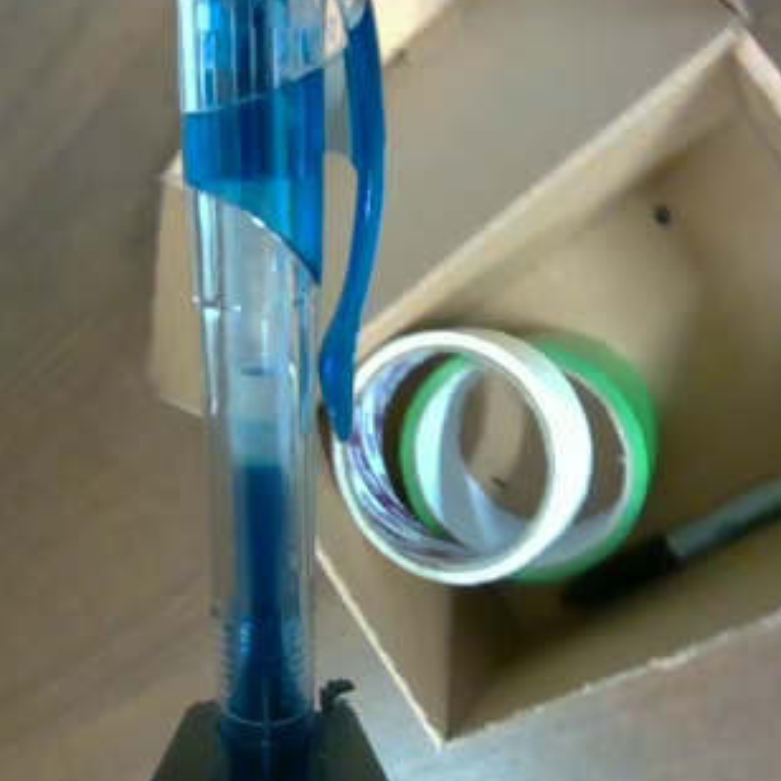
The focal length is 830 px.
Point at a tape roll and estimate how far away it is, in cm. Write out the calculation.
Position in the image: (442, 559)
Edge pixels: (333, 457), (592, 457)
Size in pixels = 592 - 333 = 259 px
Actual size ~ 9.3 cm
Distance = focal length * actual size / size in pixels = 830 * 9.3 / 259 = 29.8 cm
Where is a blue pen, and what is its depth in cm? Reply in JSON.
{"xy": [249, 26], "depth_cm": 6.1}
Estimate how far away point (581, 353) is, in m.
0.30
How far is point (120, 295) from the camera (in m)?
0.45
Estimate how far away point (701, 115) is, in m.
0.26
